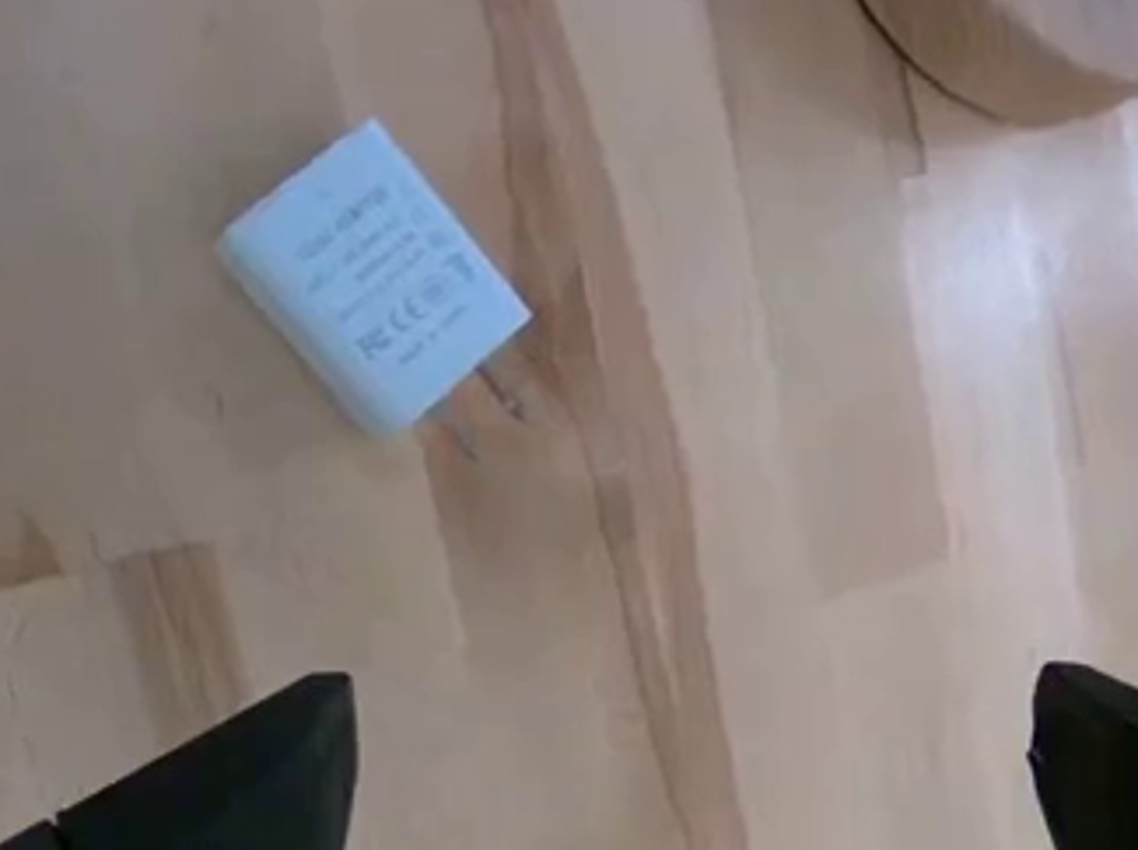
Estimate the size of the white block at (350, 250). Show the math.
True span ≈ 4.6 cm
Edges: (289, 178), (461, 381)
Span in the image = √((461 − 289)² + (381 − 178)²) = 266 px
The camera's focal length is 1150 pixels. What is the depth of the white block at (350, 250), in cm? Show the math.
Distance = focal length × true span / span in the image = 1150 × 4.6 / 266 = 19.9 cm
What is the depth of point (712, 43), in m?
0.26
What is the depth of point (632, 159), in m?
0.25
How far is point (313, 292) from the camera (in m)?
0.20
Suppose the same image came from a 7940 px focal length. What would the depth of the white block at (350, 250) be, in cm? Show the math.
Distance = focal length × true span / span in the image = 7940 × 4.6 / 266 = 137.3 cm
